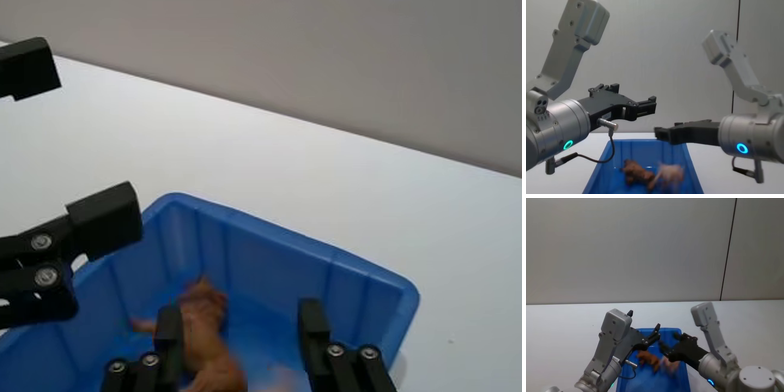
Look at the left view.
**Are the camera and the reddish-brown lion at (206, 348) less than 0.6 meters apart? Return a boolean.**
True

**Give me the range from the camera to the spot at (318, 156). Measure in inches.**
About 19.4 inches.

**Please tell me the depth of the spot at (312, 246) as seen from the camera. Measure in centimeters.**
About 29.2 centimeters.

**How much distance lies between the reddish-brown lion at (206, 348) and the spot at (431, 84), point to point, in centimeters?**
About 33.5 centimeters.

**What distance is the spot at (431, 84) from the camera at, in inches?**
About 18.4 inches.

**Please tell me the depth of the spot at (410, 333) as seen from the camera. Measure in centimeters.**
About 32.7 centimeters.

